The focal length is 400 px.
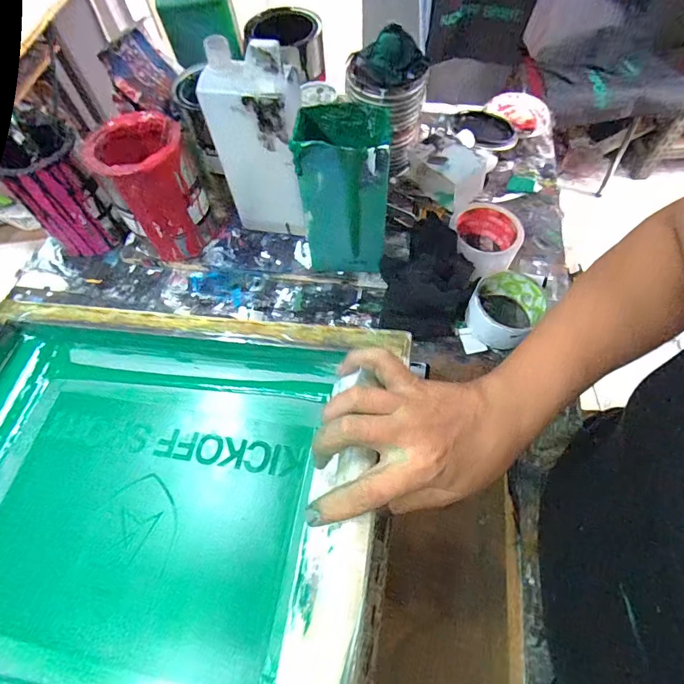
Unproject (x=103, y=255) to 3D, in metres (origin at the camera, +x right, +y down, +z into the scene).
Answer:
(-0.345, -0.125, 0.579)

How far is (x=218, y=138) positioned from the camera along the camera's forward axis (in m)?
0.449

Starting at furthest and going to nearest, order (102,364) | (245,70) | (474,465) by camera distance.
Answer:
(102,364)
(245,70)
(474,465)

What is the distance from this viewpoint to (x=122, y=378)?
1.511 ft

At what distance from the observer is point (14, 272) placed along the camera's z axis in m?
0.584

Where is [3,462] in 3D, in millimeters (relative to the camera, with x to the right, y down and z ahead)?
(-367, 130, 434)

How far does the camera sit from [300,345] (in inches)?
16.04

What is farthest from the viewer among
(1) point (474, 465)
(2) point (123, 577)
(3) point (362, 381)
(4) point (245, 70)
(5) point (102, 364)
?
(5) point (102, 364)

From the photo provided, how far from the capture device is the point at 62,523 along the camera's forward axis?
395 millimetres

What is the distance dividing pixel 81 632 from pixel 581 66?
6.056ft

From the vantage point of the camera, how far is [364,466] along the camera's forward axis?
272 millimetres

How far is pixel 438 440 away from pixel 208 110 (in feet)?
1.312

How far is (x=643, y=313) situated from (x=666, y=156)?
1911 millimetres

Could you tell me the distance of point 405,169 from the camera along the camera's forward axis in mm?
588

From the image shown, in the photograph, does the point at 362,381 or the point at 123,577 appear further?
the point at 123,577

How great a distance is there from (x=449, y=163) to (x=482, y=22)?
4.157 ft

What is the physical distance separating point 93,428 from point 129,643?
209 millimetres

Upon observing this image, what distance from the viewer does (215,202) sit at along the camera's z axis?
597mm

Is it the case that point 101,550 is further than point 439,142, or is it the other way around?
point 439,142

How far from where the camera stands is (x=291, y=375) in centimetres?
43.5

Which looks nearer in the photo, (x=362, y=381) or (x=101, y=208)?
(x=362, y=381)

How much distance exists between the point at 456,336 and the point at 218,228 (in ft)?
1.199

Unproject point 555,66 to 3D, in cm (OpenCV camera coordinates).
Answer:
(71.3, -92.2, 133.9)
